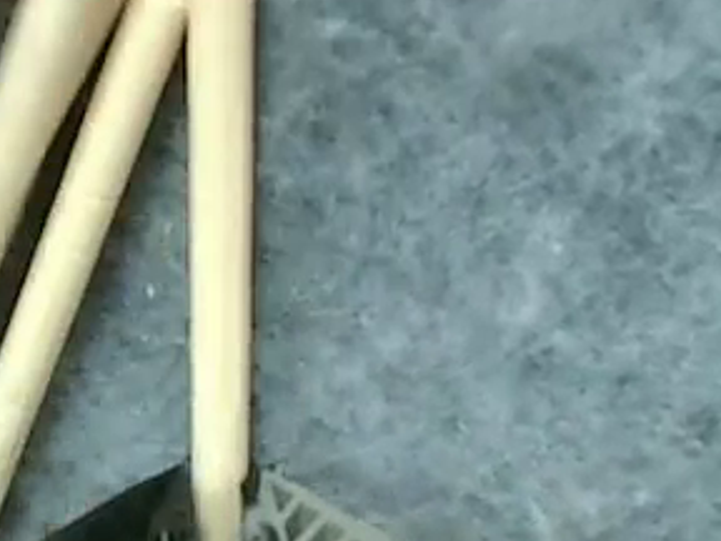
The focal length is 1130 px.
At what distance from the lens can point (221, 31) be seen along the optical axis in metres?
0.100

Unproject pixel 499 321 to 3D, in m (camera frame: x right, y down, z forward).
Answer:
(0.014, 0.005, 0.112)

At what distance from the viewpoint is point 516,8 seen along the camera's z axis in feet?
0.336

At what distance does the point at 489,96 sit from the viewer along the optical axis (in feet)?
0.345

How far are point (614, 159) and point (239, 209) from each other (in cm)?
3.5

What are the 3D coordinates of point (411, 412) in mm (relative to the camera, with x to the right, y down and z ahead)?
(5, 14, 116)

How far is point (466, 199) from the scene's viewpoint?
0.108 metres

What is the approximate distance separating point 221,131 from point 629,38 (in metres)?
0.037

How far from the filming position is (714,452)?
0.118 meters

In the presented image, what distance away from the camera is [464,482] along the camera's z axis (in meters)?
0.118

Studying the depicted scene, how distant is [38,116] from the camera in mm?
101

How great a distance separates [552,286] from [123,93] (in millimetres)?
45

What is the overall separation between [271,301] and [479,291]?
2.0cm

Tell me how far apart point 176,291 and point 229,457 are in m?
0.018

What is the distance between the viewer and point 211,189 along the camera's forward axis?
4.13 inches

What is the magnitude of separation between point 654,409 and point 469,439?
0.018 m

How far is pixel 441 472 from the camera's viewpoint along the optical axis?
11.8 centimetres

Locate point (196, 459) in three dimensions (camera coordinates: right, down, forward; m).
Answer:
(-0.017, 0.020, 0.115)
